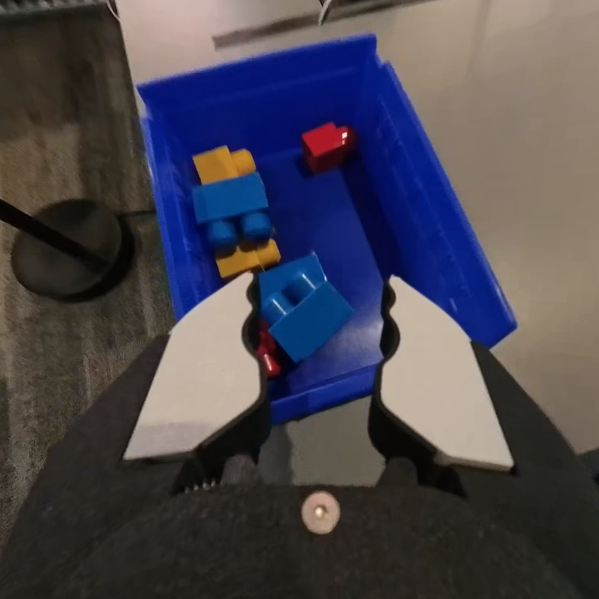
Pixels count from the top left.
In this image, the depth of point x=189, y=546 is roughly 4.7 cm.
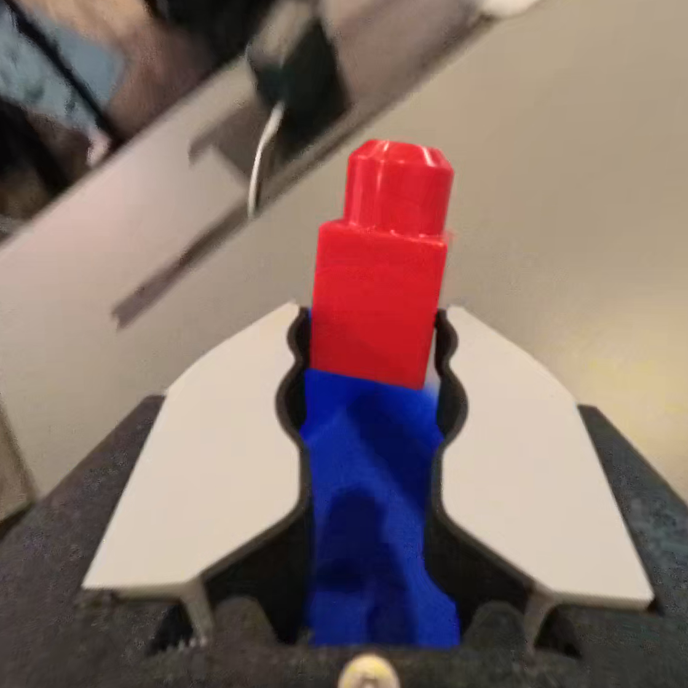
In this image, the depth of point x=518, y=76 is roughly 40.8 cm.
